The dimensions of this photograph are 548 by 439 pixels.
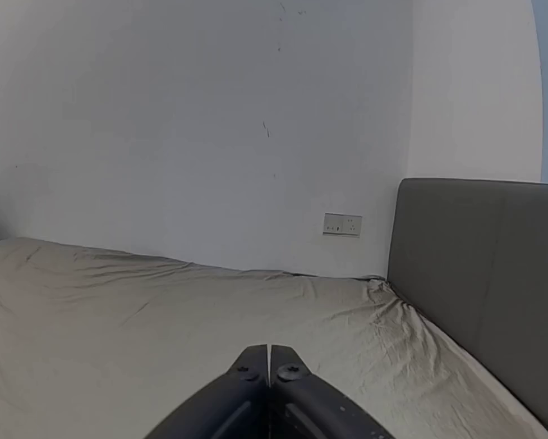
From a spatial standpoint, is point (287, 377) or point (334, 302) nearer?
point (287, 377)

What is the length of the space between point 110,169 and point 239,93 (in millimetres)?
706

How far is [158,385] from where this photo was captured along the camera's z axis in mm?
575

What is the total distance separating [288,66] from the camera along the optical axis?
1.338 meters

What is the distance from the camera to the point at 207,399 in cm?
7.3

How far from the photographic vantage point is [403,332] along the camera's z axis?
921mm

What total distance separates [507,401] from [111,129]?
1757 mm

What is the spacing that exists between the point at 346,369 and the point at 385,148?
1.029 meters

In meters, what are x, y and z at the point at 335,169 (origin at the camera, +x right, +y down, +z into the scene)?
(0.275, -0.225, 1.402)

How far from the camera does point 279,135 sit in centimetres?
137.8

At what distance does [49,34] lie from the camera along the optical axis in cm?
126.5

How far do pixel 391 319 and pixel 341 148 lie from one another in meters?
0.767

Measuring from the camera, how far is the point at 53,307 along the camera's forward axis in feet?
2.563

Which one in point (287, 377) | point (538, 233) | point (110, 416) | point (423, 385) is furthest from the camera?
point (423, 385)

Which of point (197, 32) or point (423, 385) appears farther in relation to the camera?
point (197, 32)

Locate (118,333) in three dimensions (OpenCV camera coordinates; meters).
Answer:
(-0.408, 0.300, 0.740)

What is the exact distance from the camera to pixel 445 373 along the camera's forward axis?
2.237ft

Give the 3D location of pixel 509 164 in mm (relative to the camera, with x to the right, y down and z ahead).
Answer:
(658, -148, 725)

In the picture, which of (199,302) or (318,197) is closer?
(199,302)

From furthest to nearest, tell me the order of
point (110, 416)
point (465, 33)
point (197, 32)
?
point (197, 32) > point (465, 33) > point (110, 416)

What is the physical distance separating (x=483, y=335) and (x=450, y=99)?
33.37 inches

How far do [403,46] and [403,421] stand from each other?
1.532m

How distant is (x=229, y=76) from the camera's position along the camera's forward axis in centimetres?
133.7
